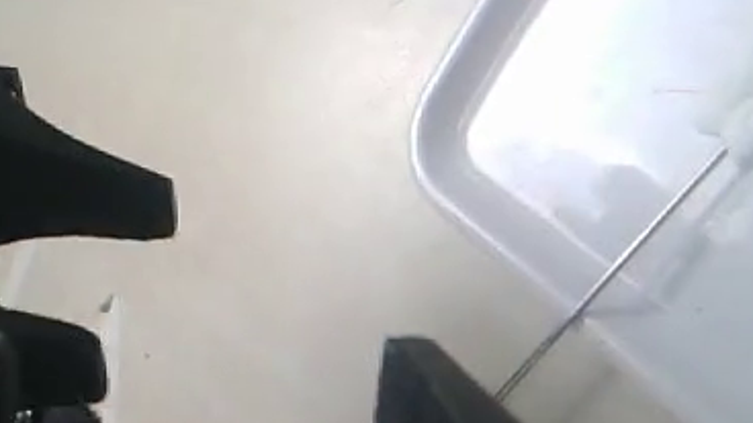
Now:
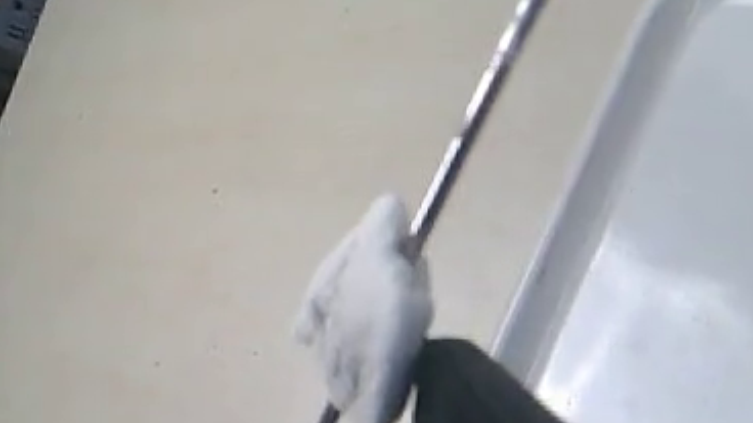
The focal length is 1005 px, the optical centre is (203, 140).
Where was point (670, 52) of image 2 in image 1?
out of view
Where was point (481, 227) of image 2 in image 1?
out of view
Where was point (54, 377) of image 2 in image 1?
out of view
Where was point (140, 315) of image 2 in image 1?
out of view
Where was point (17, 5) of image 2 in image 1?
out of view
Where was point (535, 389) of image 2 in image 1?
out of view
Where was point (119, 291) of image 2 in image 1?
out of view
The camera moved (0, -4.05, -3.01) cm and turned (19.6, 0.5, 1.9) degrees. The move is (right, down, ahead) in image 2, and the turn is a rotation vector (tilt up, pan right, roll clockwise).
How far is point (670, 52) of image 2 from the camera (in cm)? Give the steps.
In image 1: out of view, so can't triangulate
Estimated depth ≈ 37.8 cm
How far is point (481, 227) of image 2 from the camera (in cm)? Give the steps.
In image 1: out of view, so can't triangulate
Estimated depth ≈ 42.0 cm
